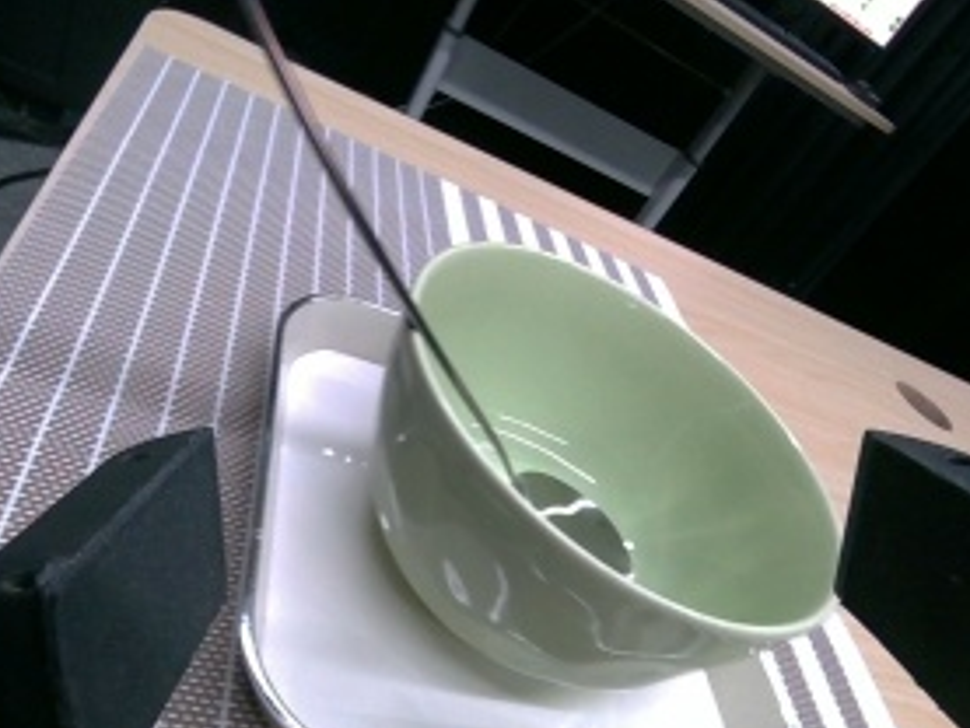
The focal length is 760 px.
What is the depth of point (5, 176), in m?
1.302
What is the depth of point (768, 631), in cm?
14.7
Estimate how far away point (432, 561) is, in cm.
16.3
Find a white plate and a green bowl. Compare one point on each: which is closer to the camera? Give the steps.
White plate: pixel (386, 701), depth: about 17.3 cm
Green bowl: pixel (621, 414), depth: about 23.8 cm
Compare the depths: 17.3 < 23.8
Answer: white plate
